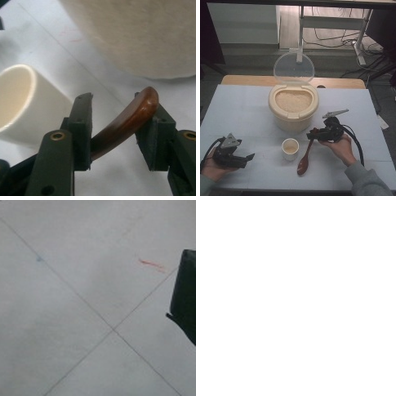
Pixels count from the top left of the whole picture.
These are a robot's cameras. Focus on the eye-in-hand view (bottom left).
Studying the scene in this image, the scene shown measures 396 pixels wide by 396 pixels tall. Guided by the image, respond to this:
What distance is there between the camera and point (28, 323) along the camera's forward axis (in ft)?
0.427

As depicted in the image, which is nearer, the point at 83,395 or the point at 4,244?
the point at 83,395

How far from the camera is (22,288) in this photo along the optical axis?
136 millimetres

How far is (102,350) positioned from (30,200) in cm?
9.1

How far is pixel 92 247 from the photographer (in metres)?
0.155

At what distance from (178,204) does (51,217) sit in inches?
2.95

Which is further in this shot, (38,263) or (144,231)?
(144,231)

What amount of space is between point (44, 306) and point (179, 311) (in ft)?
0.209

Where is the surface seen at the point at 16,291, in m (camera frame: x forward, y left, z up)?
(0.135, 0.039, 0.003)

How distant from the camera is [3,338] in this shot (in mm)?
125

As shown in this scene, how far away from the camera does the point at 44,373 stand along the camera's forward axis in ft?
0.403

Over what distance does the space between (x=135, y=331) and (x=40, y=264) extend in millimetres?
56

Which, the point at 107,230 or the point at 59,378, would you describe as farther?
the point at 107,230

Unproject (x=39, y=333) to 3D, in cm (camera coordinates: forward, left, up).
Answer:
(12.9, 2.7, -1.6)

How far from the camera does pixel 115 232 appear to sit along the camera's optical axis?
0.161 meters

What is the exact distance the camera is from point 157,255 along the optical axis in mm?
161

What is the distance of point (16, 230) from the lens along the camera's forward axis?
0.149 metres
